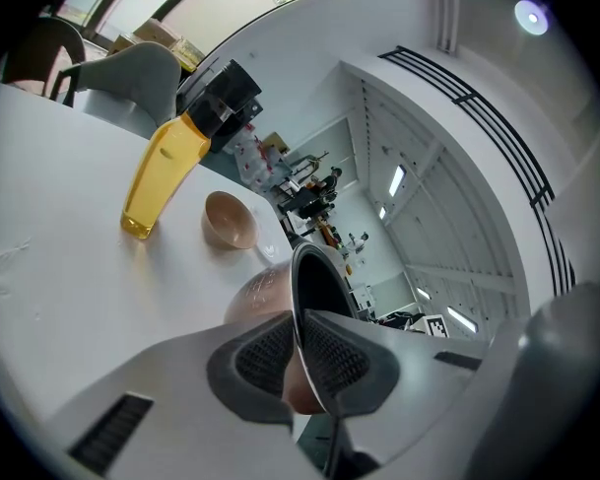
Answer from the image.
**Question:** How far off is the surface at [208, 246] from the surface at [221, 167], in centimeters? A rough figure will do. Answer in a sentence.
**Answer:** The vector from the surface at [221, 167] to the surface at [208, 246] has a length of 214 cm.

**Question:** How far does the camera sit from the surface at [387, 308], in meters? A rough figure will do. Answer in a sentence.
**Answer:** Relative to the camera, the surface at [387, 308] sits at a depth of 5.58 m.

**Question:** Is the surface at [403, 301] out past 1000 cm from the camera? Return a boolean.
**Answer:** False

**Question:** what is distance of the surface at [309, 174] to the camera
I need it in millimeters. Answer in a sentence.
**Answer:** The range from the camera to the surface at [309, 174] is 3993 mm.

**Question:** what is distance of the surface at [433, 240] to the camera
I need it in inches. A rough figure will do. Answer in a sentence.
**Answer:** The surface at [433, 240] appears at a camera distance of 120 in.

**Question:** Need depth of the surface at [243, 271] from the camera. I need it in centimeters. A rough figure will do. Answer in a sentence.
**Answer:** The estimated depth of the surface at [243, 271] from the camera is 28 cm.

